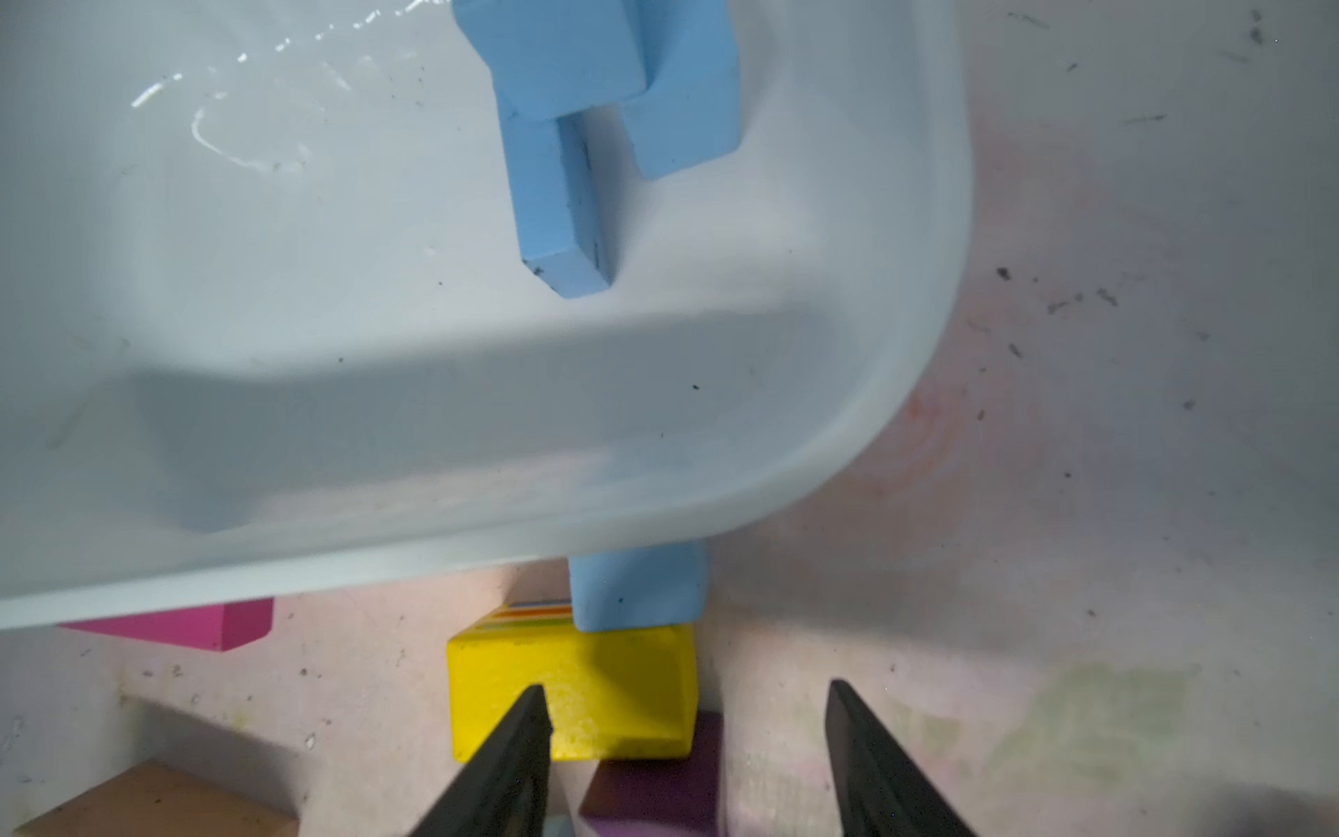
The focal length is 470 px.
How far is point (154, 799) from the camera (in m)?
0.14
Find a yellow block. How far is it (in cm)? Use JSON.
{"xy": [609, 681], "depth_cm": 10.9}
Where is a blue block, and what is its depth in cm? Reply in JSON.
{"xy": [637, 588], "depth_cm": 10.7}
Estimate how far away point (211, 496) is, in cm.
14.7
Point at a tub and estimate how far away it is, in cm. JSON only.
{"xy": [436, 449], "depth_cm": 14.1}
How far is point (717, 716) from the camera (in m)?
0.13
